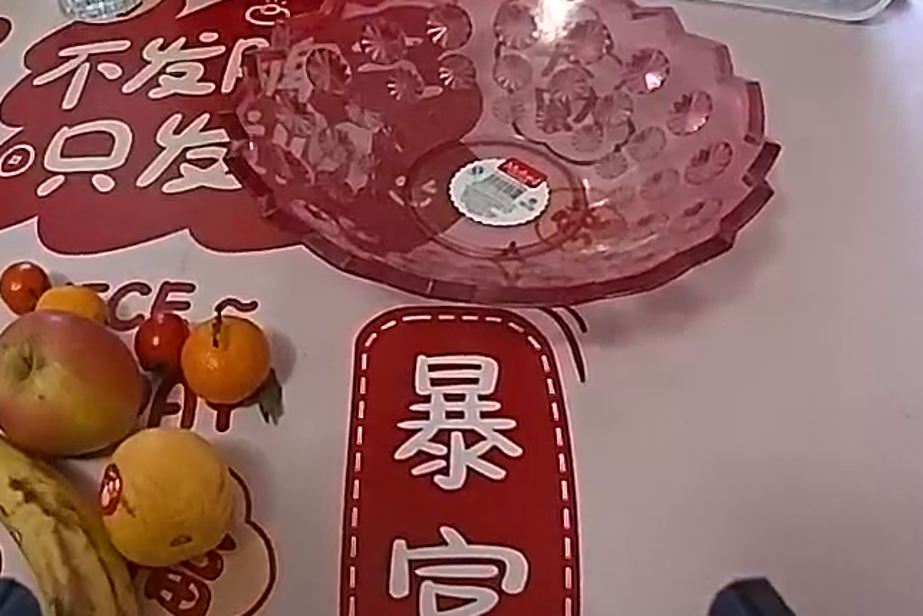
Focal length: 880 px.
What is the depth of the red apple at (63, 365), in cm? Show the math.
Physical size ≈ 5.9 cm
Edges: (63, 313), (63, 455)
Size in pixels = 455 − 313 = 142 px
Depth = focal length × physical size / size in pixels = 880 × 5.9 / 142 = 36.6 cm
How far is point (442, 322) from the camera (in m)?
0.41
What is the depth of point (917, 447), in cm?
35.5
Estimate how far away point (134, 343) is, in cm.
39.4
